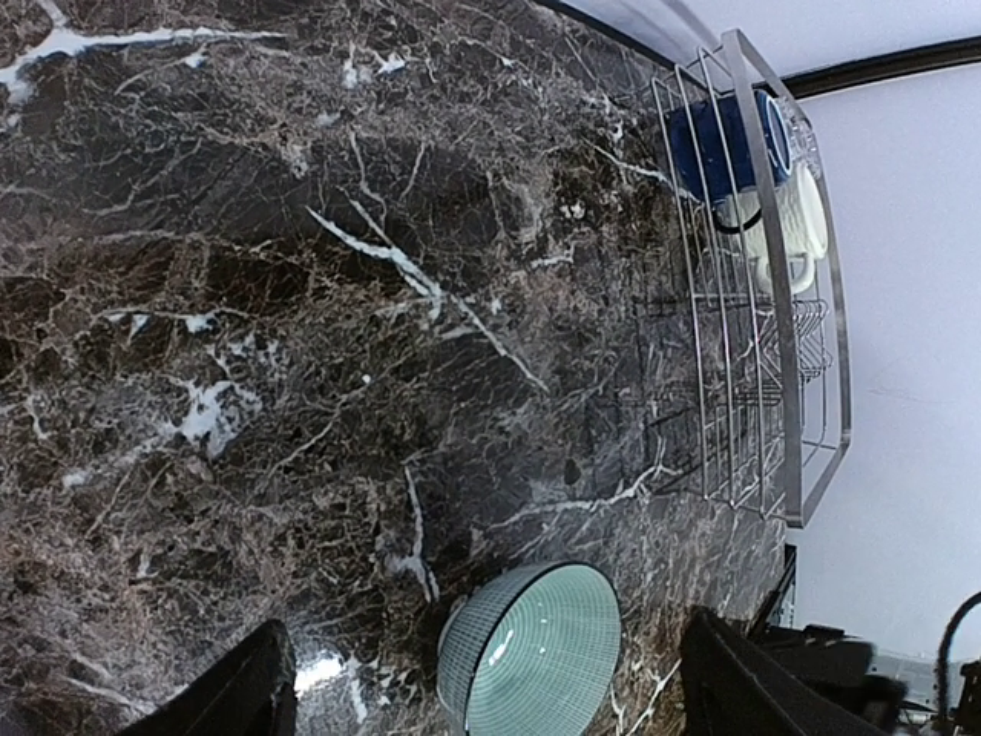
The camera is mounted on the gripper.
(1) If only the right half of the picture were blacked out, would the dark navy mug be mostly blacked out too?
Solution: Yes.
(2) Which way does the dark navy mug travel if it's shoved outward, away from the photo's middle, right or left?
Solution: Right.
